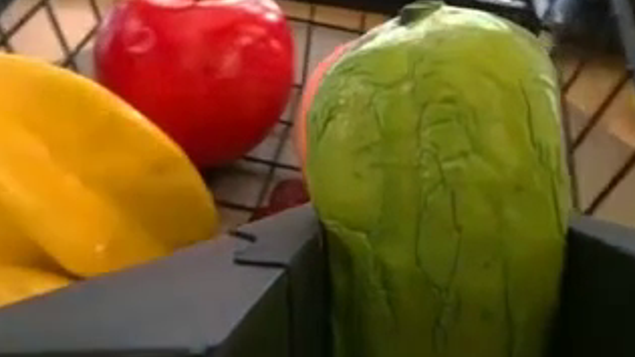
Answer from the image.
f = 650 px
Distance from camera: which is greater, the yellow pepper near x=45, y=168 or the surface at x=384, y=247?
Answer:
the yellow pepper near x=45, y=168
Let me know whether the red apple near x=196, y=59 is farther from the camera than 60 cm.
Answer:
no
how far the red apple near x=196, y=59 from the yellow pepper near x=45, y=168
Answer:
7.9 cm
How far off is the surface at x=365, y=218 from whoever took this picture?
Answer:
8.8 cm
Need the closer of the green cucumber near x=440, y=192 and the surface at x=132, y=132 to the camera.
Answer:
the green cucumber near x=440, y=192
